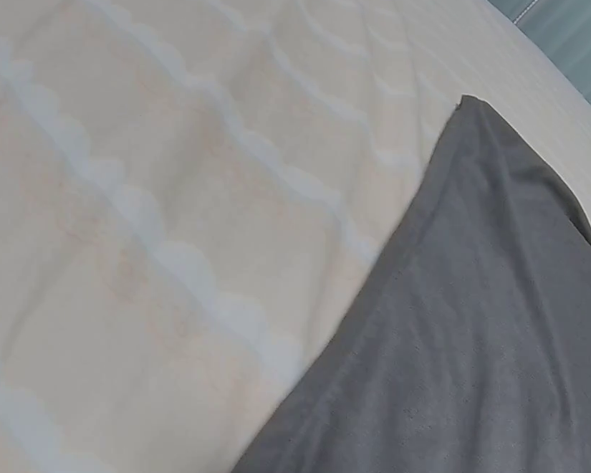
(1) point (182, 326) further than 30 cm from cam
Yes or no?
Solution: No
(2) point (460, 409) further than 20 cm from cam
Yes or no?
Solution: No
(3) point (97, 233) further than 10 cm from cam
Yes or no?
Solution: Yes
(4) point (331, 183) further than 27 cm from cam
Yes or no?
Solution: No
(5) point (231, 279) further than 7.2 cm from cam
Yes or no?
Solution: Yes
